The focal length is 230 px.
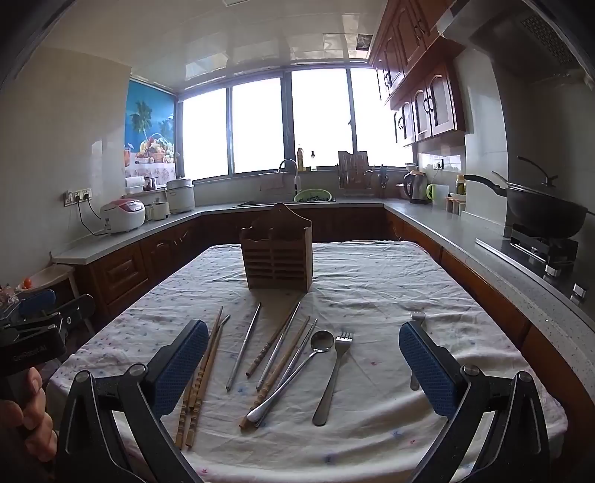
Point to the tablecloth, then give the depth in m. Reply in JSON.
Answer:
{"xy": [371, 297], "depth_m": 0.452}

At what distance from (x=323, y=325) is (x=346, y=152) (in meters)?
1.883

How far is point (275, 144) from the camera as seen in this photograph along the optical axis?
2222 millimetres

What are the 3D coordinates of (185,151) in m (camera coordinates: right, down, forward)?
(-1.421, -1.257, 2.320)

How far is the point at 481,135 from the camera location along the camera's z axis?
2.230ft

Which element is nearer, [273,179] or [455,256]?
[455,256]

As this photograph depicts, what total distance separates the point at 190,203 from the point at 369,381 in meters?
2.044

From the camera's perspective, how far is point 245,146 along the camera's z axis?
226.5 cm

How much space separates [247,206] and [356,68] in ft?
6.344

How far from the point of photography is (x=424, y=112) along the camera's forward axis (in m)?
1.134

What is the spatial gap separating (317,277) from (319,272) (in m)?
0.032

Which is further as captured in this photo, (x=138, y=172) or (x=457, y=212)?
(x=138, y=172)

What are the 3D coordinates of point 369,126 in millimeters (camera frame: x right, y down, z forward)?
(695, -1328, 2035)

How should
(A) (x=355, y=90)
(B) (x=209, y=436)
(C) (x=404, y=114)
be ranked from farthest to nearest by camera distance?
1. (A) (x=355, y=90)
2. (C) (x=404, y=114)
3. (B) (x=209, y=436)

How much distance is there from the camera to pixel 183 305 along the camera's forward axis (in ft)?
1.476

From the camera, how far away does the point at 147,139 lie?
5.646 ft

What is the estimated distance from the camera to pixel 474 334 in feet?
0.947

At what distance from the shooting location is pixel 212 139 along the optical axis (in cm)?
225.0
